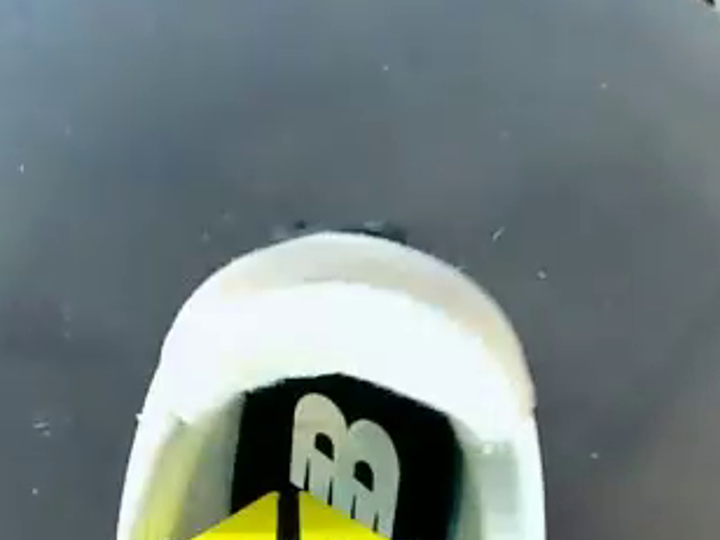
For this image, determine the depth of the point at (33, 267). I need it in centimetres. 17.0 cm.
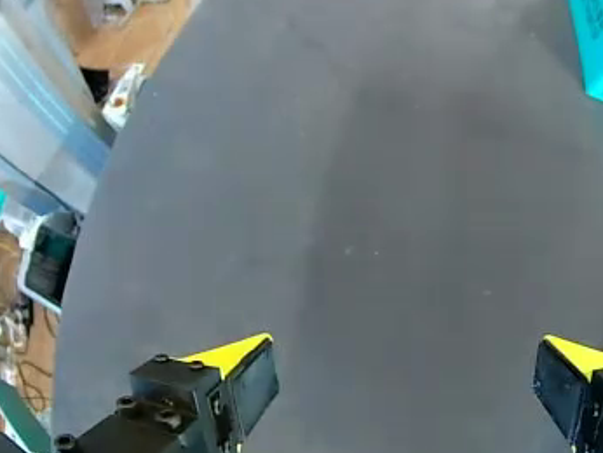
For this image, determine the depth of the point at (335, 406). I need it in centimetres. 33.2 cm.
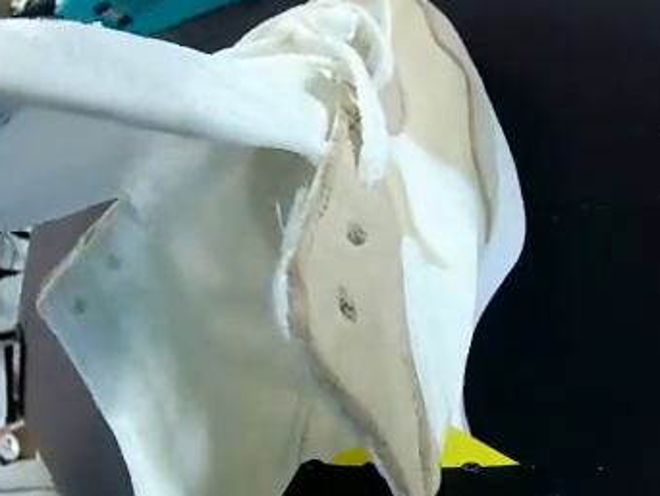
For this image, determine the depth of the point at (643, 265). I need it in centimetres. 12.5 cm.
